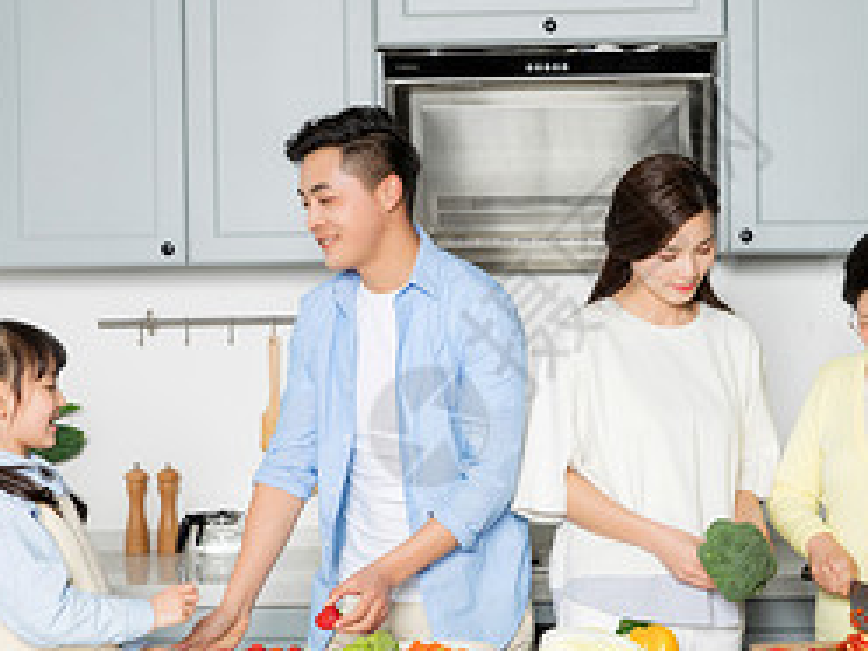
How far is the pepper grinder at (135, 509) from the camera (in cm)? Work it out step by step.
Edges: (136, 463), (137, 555)
Real span ~ 22.9 cm
Span in pixels = sqrt((137 - 136)**2 + (555 - 463)**2) = 92 px
Focal length ~ 1530 px
Depth = focal length * real span / span in pixels = 1530 * 22.9 / 92 = 380.8 cm
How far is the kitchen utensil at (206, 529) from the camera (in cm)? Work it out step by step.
Edges: (179, 533), (242, 533)
Real span ~ 13.9 cm
Span in pixels = 242 - 179 = 63 px
Depth = focal length * real span / span in pixels = 1530 * 13.9 / 63 = 337.6 cm
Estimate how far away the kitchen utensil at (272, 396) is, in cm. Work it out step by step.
Edges: (274, 329), (265, 450)
Real span ~ 30.8 cm
Span in pixels = sqrt((274 - 265)**2 + (450 - 329)**2) = 121 px
Depth = focal length * real span / span in pixels = 1530 * 30.8 / 121 = 389.5 cm
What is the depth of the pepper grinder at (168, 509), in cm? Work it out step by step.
Edges: (168, 464), (168, 555)
Real span ~ 22.6 cm
Span in pixels = 555 - 464 = 91 px
Depth = focal length * real span / span in pixels = 1530 * 22.6 / 91 = 380.0 cm
